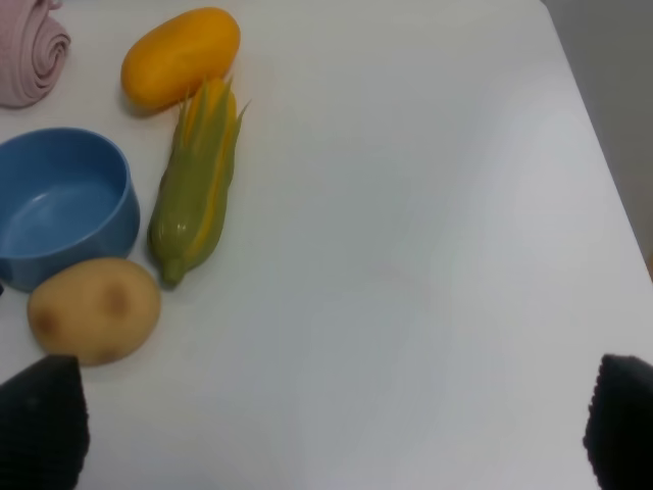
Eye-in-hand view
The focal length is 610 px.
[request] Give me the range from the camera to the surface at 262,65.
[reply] 60 centimetres
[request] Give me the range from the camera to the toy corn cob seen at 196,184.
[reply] 43 centimetres
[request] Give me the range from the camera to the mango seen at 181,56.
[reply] 51 centimetres
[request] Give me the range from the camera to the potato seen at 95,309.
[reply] 36 centimetres
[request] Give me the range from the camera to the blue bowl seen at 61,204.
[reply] 47 centimetres
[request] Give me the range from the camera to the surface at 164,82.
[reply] 51 centimetres
